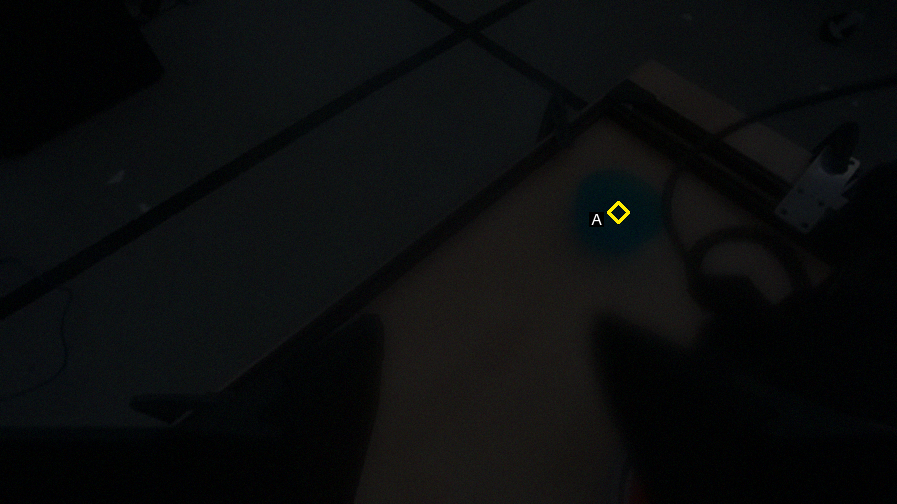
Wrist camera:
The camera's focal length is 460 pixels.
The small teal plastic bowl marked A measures 116 mm across.
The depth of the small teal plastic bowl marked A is 634 mm.
